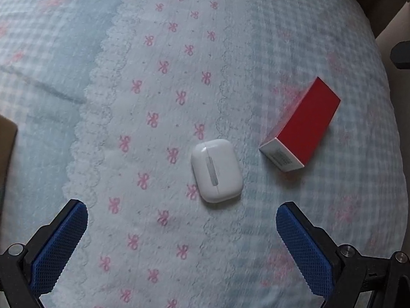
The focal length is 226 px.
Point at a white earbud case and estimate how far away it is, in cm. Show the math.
Position in the image: (217, 171)
Endpoints: (207, 141), (226, 201)
Size in the image = √((226 − 207)² + (201 − 141)²) = 63 px
Physical size ≈ 6.0 cm
Distance = focal length × physical size ÷ size in the image = 226 × 6.0 ÷ 63 = 21.5 cm
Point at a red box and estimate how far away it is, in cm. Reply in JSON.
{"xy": [301, 129], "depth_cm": 20.4}
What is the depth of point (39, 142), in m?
0.210
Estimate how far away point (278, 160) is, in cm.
21.9
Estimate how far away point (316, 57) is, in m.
0.278
